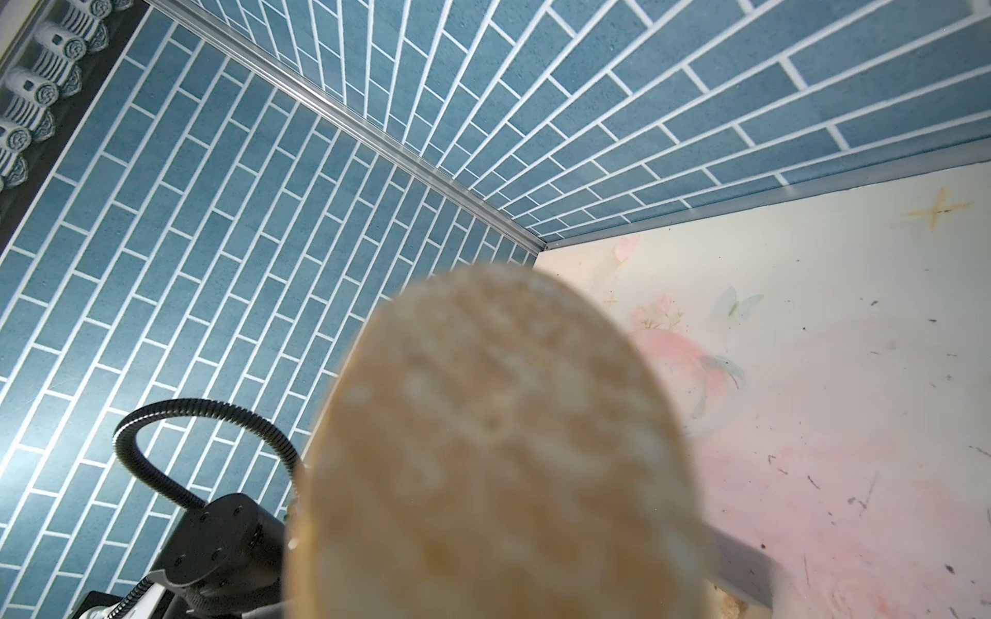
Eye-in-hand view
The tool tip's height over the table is 28.4 centimetres.
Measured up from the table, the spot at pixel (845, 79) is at 8.6 centimetres.
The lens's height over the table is 34.2 centimetres.
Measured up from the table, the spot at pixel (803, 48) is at 12.8 centimetres.
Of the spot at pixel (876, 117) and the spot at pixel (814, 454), the spot at pixel (876, 117) is higher.
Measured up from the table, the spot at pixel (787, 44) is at 13.7 centimetres.
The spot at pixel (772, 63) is 12.9 centimetres above the table.
